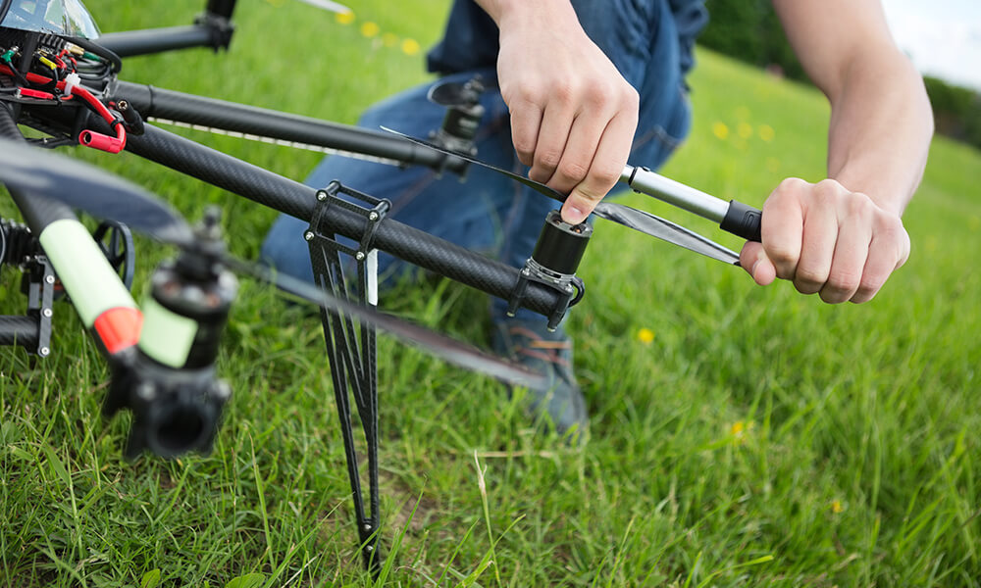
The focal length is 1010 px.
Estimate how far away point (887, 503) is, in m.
1.047
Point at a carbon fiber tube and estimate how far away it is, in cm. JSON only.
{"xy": [338, 216], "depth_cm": 65.2}
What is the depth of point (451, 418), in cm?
98.6
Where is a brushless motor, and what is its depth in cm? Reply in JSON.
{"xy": [555, 266], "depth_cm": 66.7}
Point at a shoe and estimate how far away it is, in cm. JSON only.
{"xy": [547, 365], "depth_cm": 109.2}
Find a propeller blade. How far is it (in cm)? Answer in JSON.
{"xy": [614, 212], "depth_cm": 67.9}
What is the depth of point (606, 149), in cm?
63.2
